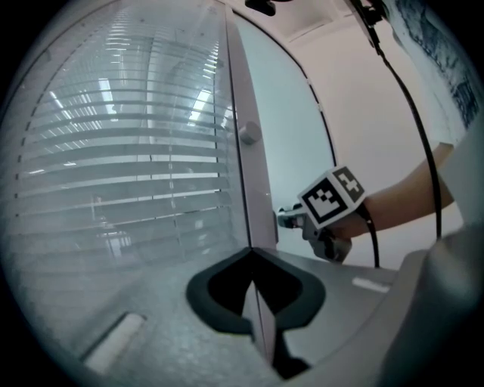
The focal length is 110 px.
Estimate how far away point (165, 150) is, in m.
0.099
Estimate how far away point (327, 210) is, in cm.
13.6
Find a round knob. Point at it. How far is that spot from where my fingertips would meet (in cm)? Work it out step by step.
Where the fingertips would meet: at (254, 242), depth ≈ 11.0 cm
Round knob: at (247, 134), depth ≈ 13.7 cm
Forward = object depth - fingertip depth = 13.7 - 11.0 = 2.7 cm
Right of the fingertips ≈ -0.7 cm
Down from the fingertips ≈ -12.5 cm
Distance = sqrt(forward^2 + right^2 + down^2) = sqrt(2.7^2 + (-0.7)^2 + (-12.5)^2) = 12.8 cm
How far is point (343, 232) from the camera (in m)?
0.150
